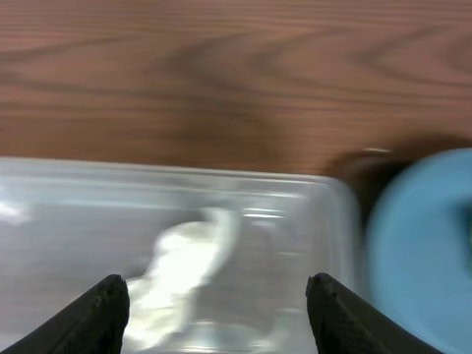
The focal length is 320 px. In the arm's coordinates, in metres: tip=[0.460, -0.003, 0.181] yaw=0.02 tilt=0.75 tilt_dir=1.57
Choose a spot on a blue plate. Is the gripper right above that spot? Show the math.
Blue plate: at (464, 186)
Spot straight below the gripper: (209, 280)
Gap right in the image ≈ 0.222 m
Gap up in the image ≈ 0.080 m
Image right, in the arm's axes = (cos(yaw), sin(yaw)) = (cos(0.02), sin(0.02)) = (1.000, 0.020)
Image up, in the arm's axes = (-sin(yaw), cos(yaw)) = (-0.020, 1.000)
Move = gap right × image right + gap up × image up = 0.222 × (1.000, 0.020) + 0.080 × (-0.020, 1.000) = (0.220, 0.084) m
Goal = tip + move = (0.460, -0.003) + (0.220, 0.084) = (0.680, 0.081) m
Length of the move = √(0.220² + 0.084²) = 0.235 m
Lined up (within 0.02 m)? 0.235 ≥ 0.02, so no
